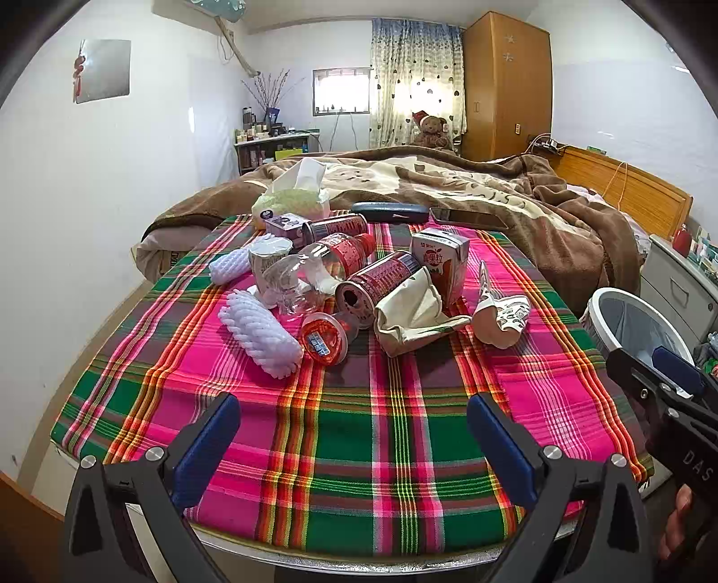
farther from camera (pixel x=163, y=430 vs pixel x=473, y=91)	pixel x=473, y=91
point-to-point distance pixel x=415, y=452–pixel x=473, y=91	107.1 inches
depth difference (pixel x=251, y=99 farther than pixel x=221, y=475)	70.4 inches
pixel x=229, y=159 depth estimate	75.3 inches
pixel x=415, y=452 camera depth	6.3 inches
pixel x=187, y=282 distance from viewpoint	13.0 inches
